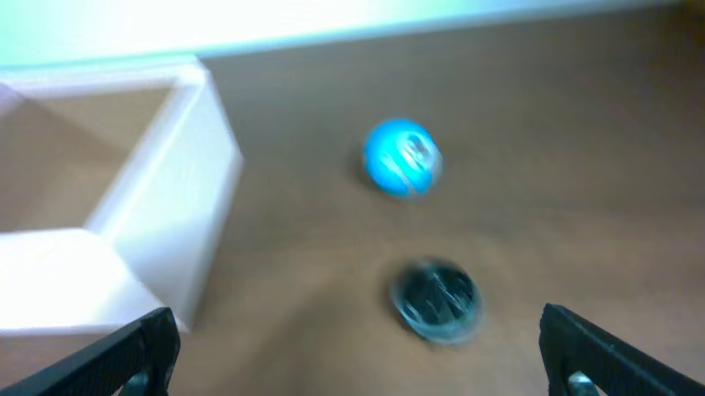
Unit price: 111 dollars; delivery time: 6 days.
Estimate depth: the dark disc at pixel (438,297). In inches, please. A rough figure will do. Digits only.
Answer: 9
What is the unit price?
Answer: 111 dollars
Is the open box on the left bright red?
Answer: No, the box on the left is white.
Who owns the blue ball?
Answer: I can't tell from the photo who owns it.
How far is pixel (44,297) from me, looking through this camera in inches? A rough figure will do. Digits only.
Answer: 8
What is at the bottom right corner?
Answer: It is a black gripper finger.
